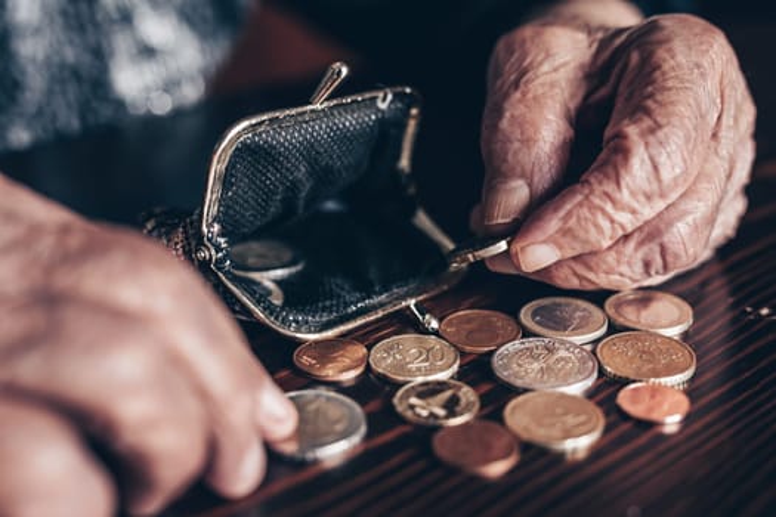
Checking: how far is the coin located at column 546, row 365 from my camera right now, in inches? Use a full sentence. The range from the camera to the coin located at column 546, row 365 is 11.9 inches.
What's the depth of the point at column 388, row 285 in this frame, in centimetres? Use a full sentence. Seen from the camera, the point at column 388, row 285 lies at a depth of 33.0 centimetres.
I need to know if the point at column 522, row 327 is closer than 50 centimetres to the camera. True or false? True.
